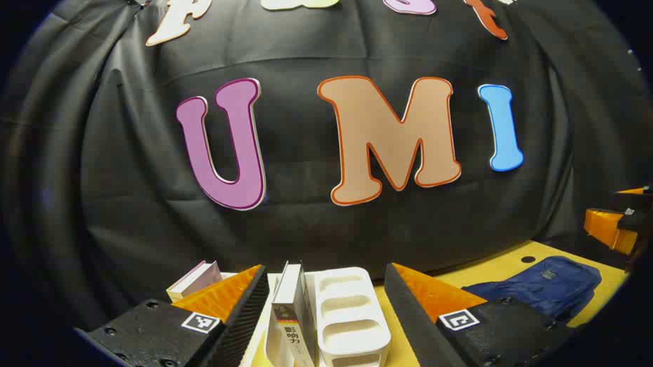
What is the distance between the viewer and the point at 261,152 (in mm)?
466

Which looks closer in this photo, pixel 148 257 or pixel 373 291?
pixel 373 291

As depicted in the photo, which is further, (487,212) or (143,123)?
(487,212)

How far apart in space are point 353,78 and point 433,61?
0.246 metres

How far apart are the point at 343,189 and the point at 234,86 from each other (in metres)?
0.319

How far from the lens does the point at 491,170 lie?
0.509 metres

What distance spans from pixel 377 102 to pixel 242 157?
0.991ft

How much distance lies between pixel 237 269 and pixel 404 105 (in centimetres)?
64.8

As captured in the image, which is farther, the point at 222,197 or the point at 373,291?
the point at 222,197

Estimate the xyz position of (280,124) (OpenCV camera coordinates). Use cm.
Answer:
(-9.8, -14.0, 45.3)

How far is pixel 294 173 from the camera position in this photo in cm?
47.9

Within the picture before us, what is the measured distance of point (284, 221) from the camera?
0.510m

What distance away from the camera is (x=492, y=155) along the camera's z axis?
50.4 cm

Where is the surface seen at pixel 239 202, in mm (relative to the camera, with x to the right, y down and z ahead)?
(-190, 49, 470)

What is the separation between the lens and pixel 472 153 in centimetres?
49.7

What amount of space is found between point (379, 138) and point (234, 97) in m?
0.303

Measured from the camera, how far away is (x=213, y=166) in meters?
0.461

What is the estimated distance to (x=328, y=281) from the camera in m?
0.392

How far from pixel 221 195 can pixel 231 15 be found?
0.541 meters

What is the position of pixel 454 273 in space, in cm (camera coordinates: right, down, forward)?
(38.3, 31.8, 55.5)

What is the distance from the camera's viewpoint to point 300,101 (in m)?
0.445
